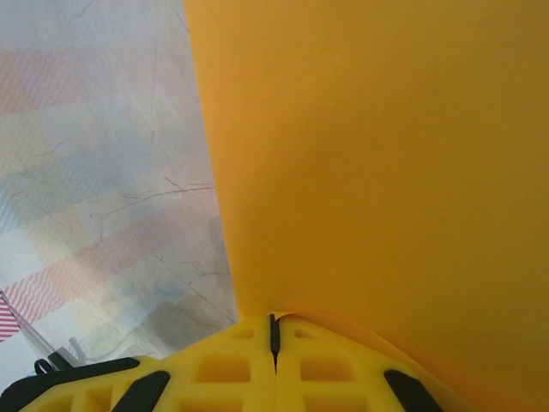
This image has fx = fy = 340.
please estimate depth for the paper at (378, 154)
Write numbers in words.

two inches

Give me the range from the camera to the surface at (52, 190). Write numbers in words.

seven inches

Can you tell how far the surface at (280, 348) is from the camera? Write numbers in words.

three inches

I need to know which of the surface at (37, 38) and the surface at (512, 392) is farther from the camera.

the surface at (37, 38)

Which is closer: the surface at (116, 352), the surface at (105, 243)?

the surface at (105, 243)

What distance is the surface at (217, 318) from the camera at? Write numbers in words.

five inches

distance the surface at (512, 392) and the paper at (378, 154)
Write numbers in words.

two inches

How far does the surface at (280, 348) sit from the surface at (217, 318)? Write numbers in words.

two inches

